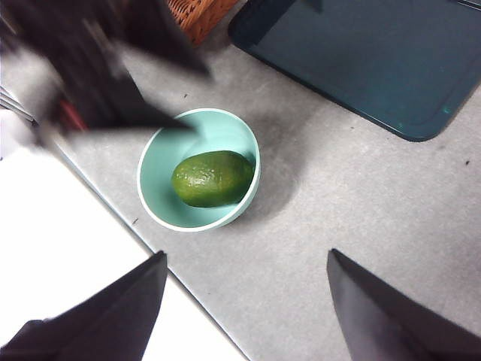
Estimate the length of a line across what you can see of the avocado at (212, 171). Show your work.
Actual size ≈ 5.3 cm
Edges: (212, 151), (212, 207)
Apparent size = 207 - 151 = 56 px
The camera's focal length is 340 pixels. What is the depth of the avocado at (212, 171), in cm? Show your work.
Distance = focal length × actual size / apparent size = 340 × 5.3 / 56 = 32.2 cm
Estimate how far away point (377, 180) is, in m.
0.313
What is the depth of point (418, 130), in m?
0.310
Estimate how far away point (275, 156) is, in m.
0.350
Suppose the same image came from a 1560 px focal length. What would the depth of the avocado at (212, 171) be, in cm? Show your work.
Distance = focal length × actual size / apparent size = 1560 × 5.3 / 56 = 147.6 cm
